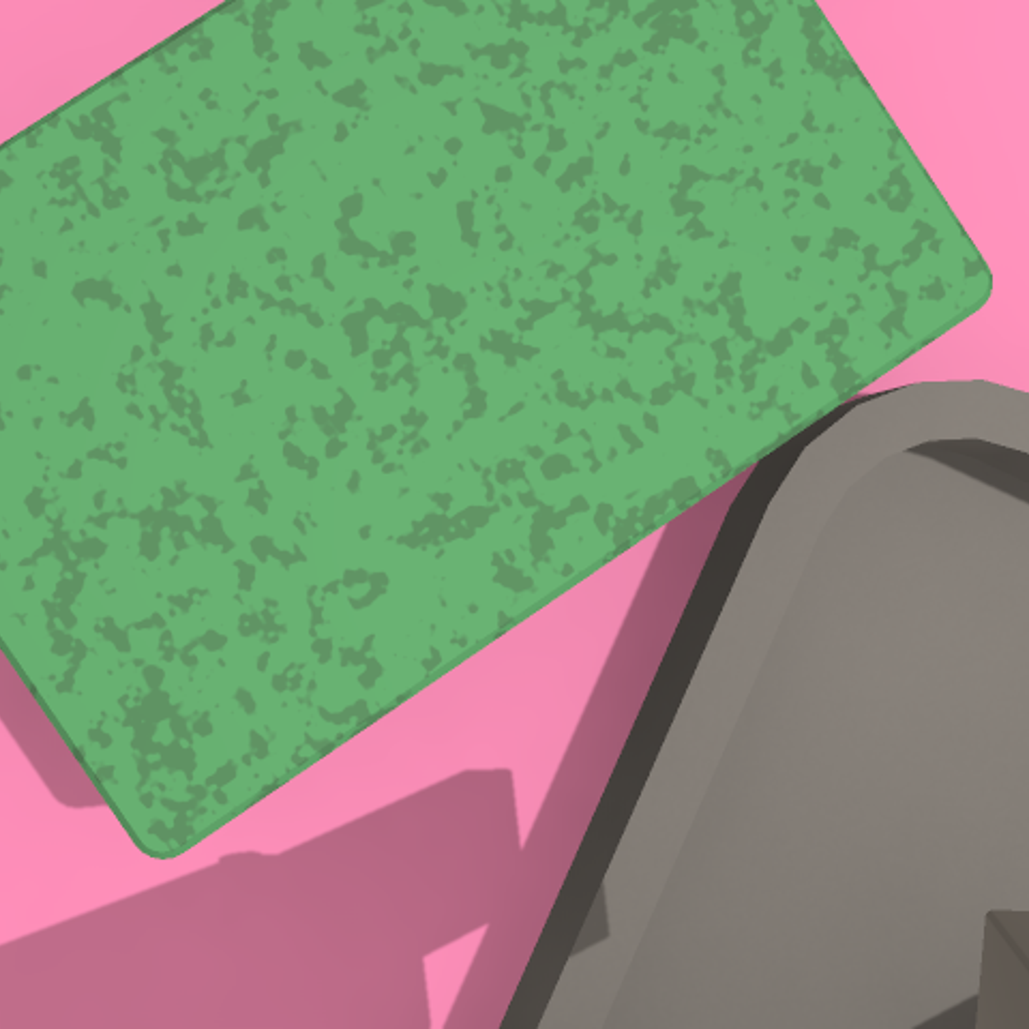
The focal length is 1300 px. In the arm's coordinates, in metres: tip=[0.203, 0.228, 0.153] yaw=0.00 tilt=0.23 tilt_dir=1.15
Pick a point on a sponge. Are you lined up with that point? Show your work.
Sponge: at (365, 348)
Where the gripper would land: (433, 815)
Offset right in the image ~ -0.009 m
Offset up in the image ~ 0.055 m
Image right, in the arm's axes = (cos(yaw), sin(yaw)) = (cos(0.00), sin(0.00)) = (1.000, 0.000)
Image up, in the arm's axes = (-sin(yaw), cos(yaw)) = (0.000, 1.000)
Move = offset right * image right + offset up * image up = -0.009 * (1.000, 0.000) + 0.055 * (0.000, 1.000) = (-0.009, 0.055) m
New position = tip + move = (0.203, 0.228) + (-0.009, 0.055) = (0.194, 0.283) m
Distance to move = sqrt((-0.009)**2 + 0.055**2) = 0.056 m
Lined up (within 0.02 m)? 0.056 >= 0.02, so no
